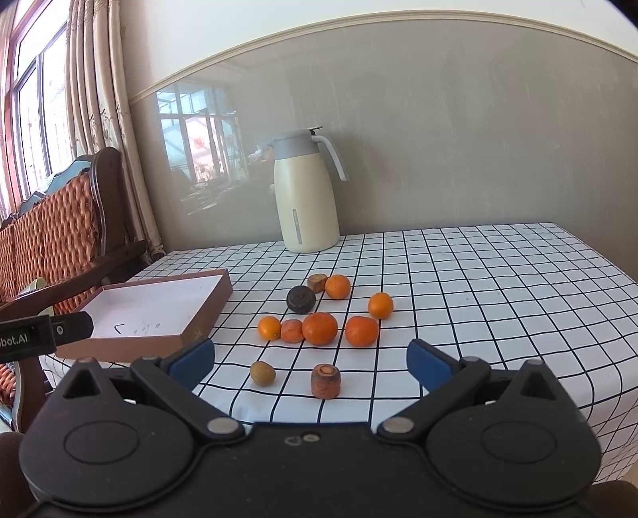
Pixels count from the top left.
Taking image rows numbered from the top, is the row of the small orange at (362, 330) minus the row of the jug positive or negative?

positive

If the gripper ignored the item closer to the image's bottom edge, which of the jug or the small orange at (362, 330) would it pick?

the jug

